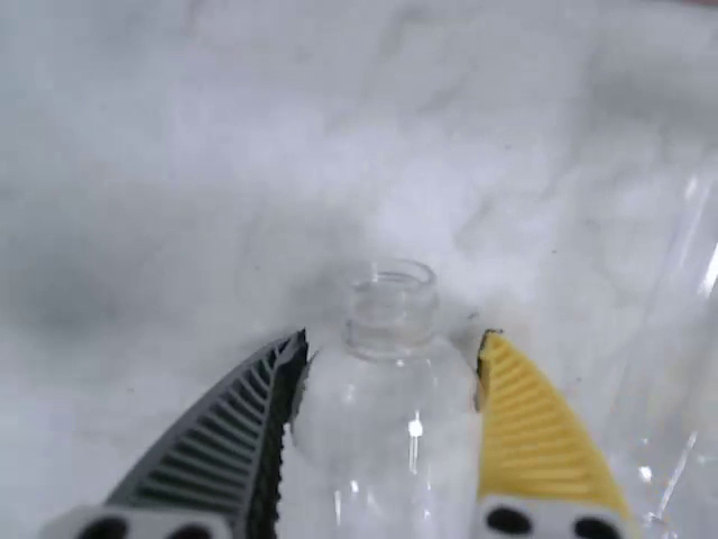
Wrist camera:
Q1. Guess how far pixel [158, 449] is from the lens.
A1. Looks like 3.5 inches.

Q2. Along the viewing direction, how far away is pixel [681, 286]?
A2. I'd say 5.3 inches.

Q3. I want to know how far pixel [353, 135] is from the camera.
A3. The depth is 4.7 inches.

Q4. Guess how far pixel [336, 301] is from the lens.
A4. Its depth is about 5.3 inches.

Q5. What is the Euclidean distance between pixel [353, 219] and pixel [158, 449]?
A5. The distance is about 2.7 inches.

Q6. How far into the scene is pixel [353, 219], counting from the camera?
A6. Approximately 5.0 inches.

